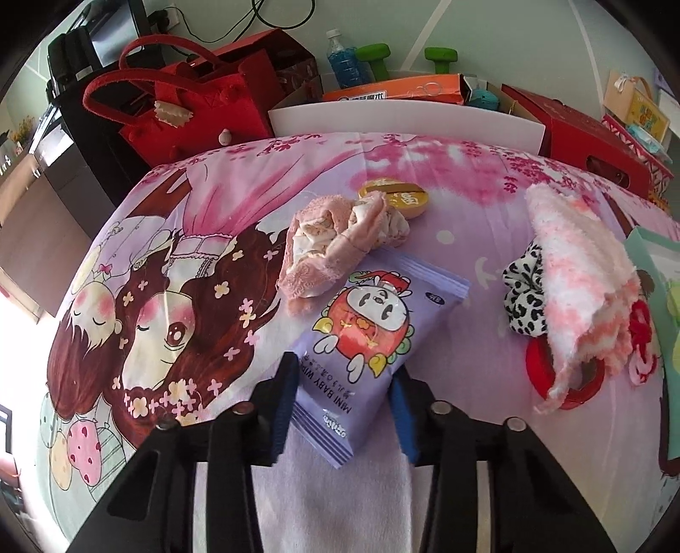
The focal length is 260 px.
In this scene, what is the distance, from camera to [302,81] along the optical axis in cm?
39.9

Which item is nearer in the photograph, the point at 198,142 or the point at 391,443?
the point at 391,443

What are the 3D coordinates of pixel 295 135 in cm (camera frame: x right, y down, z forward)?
(-6.5, -23.4, 33.5)

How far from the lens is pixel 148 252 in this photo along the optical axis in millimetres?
204

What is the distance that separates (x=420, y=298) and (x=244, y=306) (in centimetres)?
11.0

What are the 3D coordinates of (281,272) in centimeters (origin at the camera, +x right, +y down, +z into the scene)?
(-3.6, -1.3, 15.9)

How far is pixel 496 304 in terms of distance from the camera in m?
0.141

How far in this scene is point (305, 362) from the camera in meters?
0.117

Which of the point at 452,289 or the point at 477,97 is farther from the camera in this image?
the point at 477,97

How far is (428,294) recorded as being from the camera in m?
0.115

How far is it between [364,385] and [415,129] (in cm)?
33.2

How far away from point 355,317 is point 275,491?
0.314 feet

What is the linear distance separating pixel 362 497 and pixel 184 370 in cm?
12.7

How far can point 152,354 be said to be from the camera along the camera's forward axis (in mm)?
150

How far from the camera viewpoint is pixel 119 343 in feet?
0.524

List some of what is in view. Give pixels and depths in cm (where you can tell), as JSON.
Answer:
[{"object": "crumpled pink cloth", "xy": [336, 247], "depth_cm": 12.9}, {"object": "leopard scrunchie", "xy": [525, 298], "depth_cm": 11.0}, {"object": "red ring", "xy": [570, 383]}, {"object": "red felt bag", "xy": [179, 111], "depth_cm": 27.1}, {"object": "gold round tin", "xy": [400, 196], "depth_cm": 17.4}, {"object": "pink-and-white fuzzy towel", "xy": [582, 289]}]

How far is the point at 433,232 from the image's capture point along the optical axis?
178 millimetres

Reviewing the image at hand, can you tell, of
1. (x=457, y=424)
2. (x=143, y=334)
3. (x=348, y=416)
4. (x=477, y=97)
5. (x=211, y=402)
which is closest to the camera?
(x=457, y=424)
